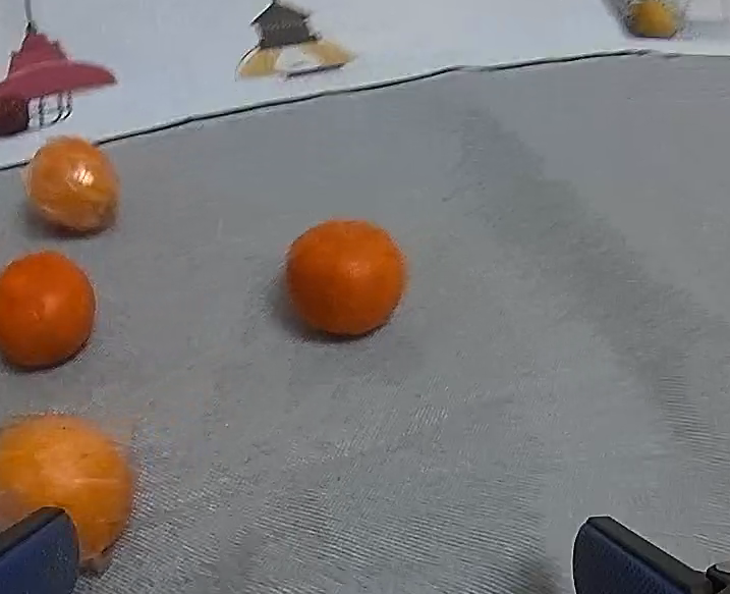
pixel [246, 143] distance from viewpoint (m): 0.33
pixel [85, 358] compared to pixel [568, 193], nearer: pixel [85, 358]
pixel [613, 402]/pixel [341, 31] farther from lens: pixel [341, 31]
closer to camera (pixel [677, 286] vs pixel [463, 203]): pixel [677, 286]
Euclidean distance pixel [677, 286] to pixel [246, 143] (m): 0.19
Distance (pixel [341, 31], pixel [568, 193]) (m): 0.19
